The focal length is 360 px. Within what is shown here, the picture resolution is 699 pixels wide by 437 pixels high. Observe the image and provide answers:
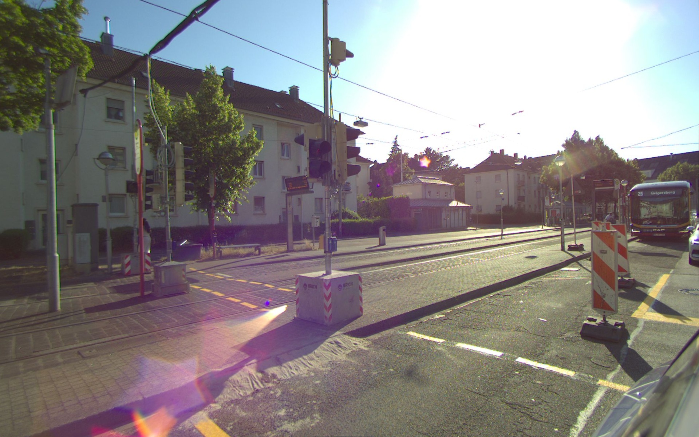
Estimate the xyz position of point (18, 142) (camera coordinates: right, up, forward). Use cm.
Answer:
(-1769, 376, 1957)

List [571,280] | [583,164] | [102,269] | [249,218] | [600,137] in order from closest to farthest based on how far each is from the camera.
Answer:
1. [571,280]
2. [102,269]
3. [249,218]
4. [583,164]
5. [600,137]

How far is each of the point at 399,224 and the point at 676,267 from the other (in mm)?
27170

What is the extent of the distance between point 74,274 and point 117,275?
1084 mm

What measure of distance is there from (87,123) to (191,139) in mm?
12344

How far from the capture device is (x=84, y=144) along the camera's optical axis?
21633mm

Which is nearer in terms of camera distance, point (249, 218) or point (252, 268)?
point (252, 268)

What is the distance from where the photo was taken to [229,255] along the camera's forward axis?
15070 mm

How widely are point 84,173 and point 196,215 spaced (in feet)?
23.4

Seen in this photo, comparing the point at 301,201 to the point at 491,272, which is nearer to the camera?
the point at 491,272

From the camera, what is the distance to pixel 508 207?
223 ft

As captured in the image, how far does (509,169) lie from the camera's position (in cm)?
6943

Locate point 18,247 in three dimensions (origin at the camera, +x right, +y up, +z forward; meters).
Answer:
(-14.84, -1.44, 16.43)

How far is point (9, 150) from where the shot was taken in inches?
760

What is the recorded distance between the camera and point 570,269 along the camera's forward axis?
9.87 metres

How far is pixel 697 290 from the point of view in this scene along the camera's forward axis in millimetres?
6846

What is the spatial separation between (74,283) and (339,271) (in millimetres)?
7131

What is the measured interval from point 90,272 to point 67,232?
2.56 m

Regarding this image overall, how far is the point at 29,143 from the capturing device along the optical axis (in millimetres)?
20359

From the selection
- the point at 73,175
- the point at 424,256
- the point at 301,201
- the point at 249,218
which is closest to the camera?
the point at 424,256

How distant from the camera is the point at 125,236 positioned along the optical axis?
19.8m

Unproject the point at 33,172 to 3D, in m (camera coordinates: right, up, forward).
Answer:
(-17.63, 2.26, 20.45)
